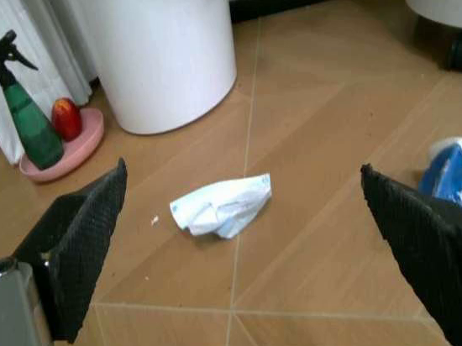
<question>How far does the white paper ball lie from the point of view of this shot in centimetres?</question>
<answer>42</answer>
<question>How far does the blue-white packet lie from the point of view of this shot in centimetres?</question>
<answer>32</answer>
<question>Please compute the straight-line distance between the white paper ball and the blue-white packet. I need it in centimetres.</question>
<answer>29</answer>
